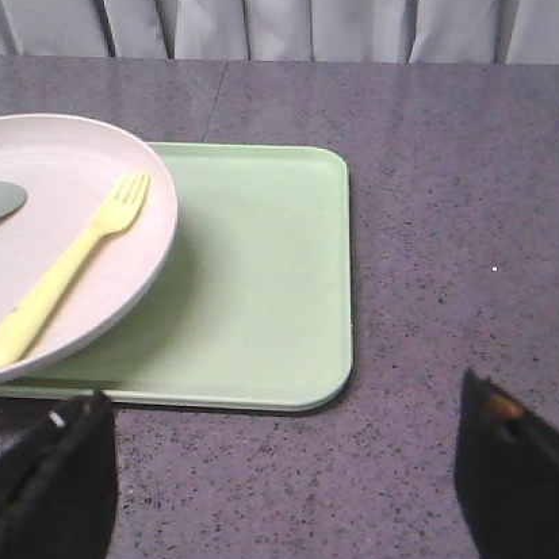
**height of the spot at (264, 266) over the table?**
0.0 centimeters

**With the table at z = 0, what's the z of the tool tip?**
20.1 centimeters

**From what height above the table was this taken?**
30.1 centimeters

